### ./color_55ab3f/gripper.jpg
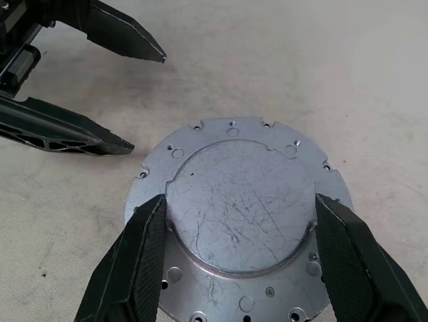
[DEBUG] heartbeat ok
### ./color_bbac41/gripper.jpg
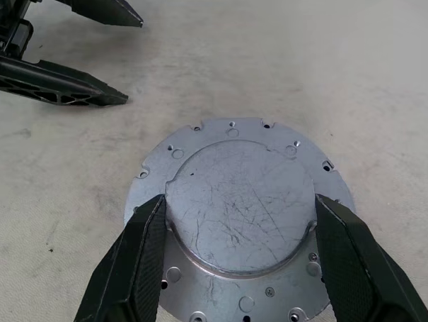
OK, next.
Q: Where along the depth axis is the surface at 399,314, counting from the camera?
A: Approx. 6.0 cm
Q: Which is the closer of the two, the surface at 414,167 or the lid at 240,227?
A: The lid at 240,227
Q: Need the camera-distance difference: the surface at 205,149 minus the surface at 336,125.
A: Approx. -4.2 cm
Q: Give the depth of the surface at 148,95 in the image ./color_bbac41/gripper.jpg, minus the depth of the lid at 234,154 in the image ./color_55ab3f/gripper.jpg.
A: 6.2 cm
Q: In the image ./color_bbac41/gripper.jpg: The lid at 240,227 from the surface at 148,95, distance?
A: Approx. 11.2 cm
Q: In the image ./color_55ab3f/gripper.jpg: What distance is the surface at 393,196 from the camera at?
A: Approx. 15.0 cm
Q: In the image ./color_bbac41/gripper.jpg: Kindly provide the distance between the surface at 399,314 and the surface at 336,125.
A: Approx. 11.4 cm
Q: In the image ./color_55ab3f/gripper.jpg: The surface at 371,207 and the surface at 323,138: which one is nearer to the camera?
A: The surface at 371,207
